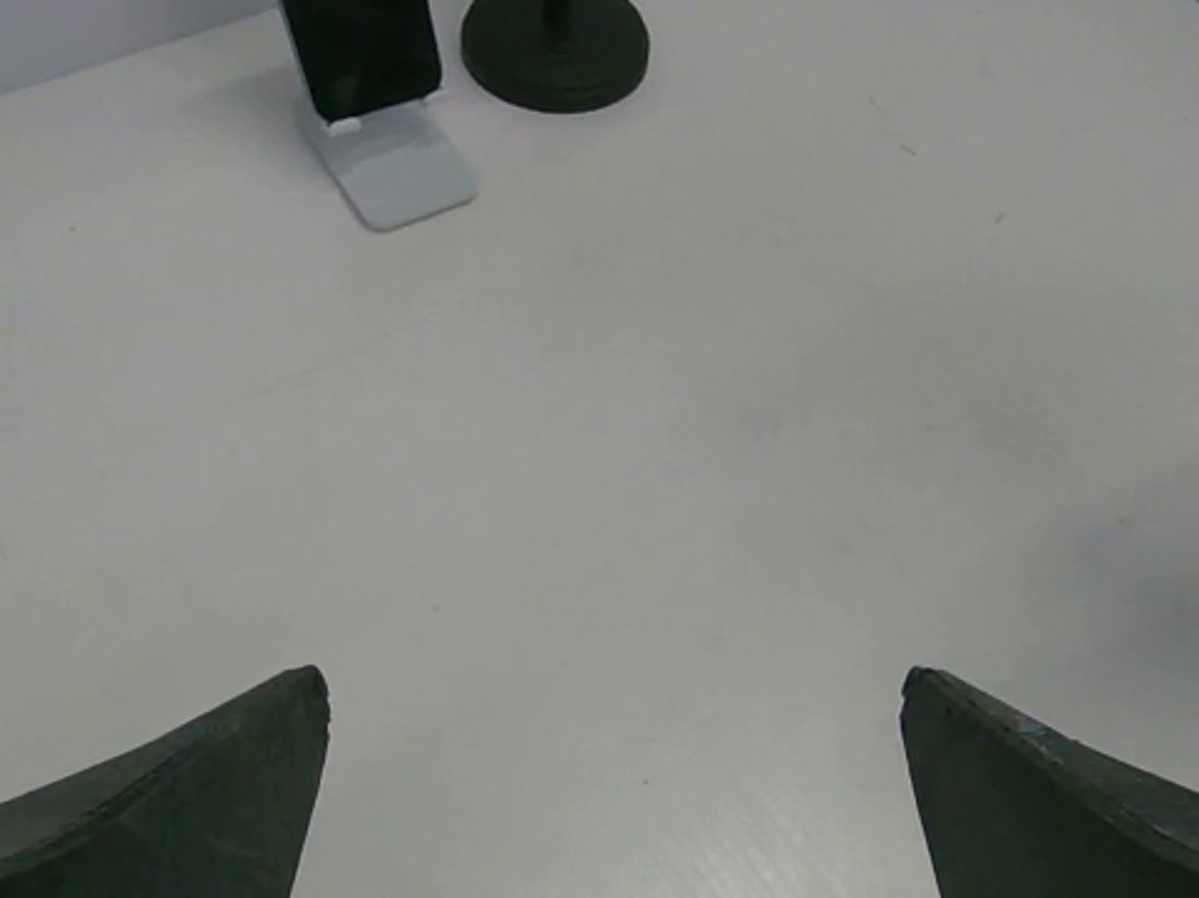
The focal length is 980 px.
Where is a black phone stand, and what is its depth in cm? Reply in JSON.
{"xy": [554, 40], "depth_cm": 56.3}
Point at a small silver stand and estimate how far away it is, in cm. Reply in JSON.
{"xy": [395, 164], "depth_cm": 52.4}
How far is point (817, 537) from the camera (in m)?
0.443
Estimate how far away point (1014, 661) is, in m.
0.423
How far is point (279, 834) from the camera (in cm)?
12.9
